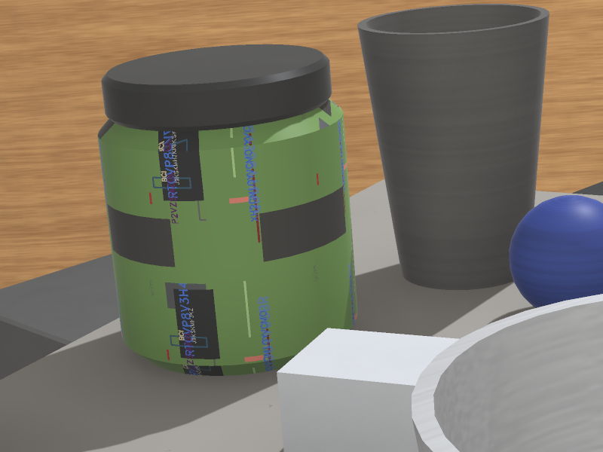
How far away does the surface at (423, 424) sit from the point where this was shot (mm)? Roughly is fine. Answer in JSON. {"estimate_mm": 188}
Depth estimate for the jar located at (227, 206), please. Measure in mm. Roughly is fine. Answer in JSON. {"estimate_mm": 456}
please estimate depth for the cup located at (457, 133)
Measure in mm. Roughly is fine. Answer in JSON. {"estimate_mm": 518}
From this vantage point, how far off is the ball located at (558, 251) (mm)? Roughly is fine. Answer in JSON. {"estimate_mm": 481}
